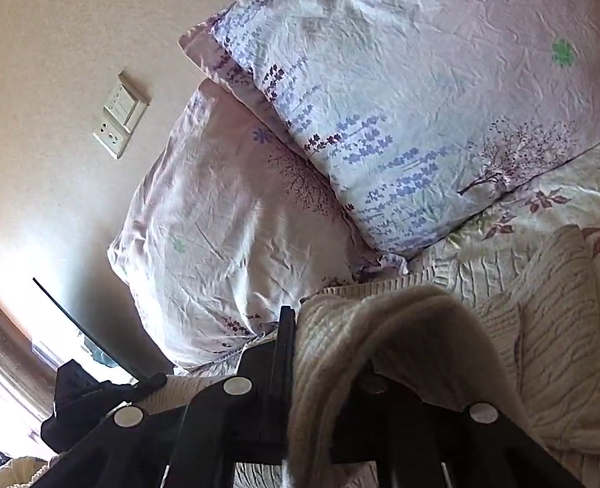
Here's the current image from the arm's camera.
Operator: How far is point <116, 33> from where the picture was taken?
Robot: Roughly 0.476 meters from the viewpoint.
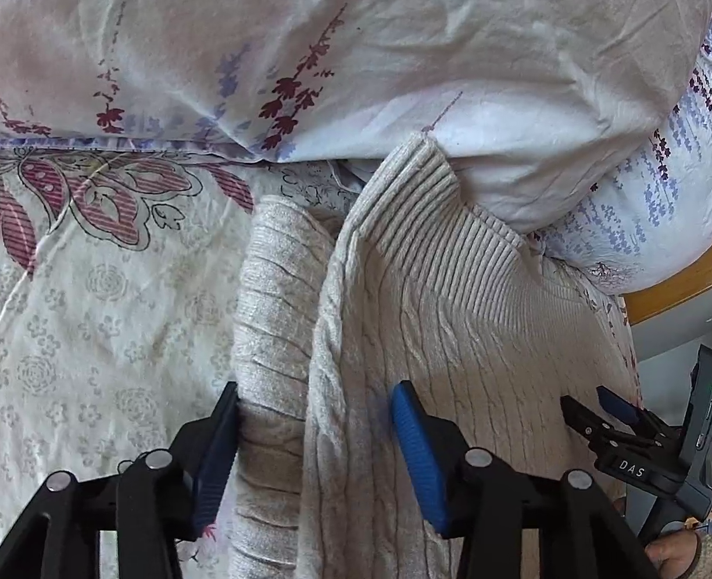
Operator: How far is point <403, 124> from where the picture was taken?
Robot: Roughly 0.127 meters from the viewpoint.
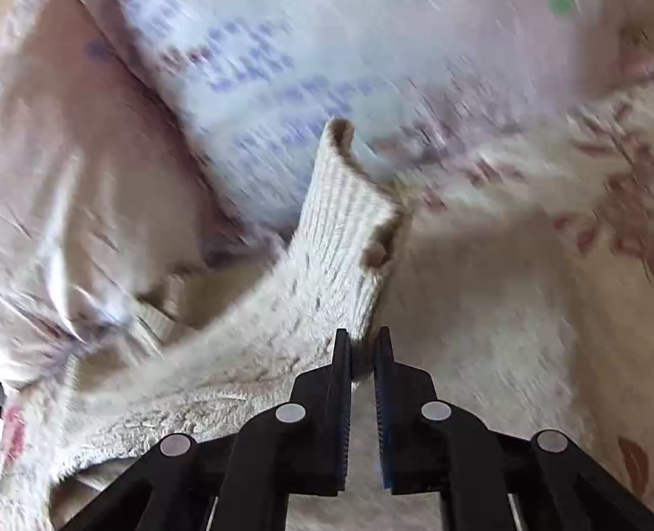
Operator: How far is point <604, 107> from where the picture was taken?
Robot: Roughly 0.220 meters from the viewpoint.
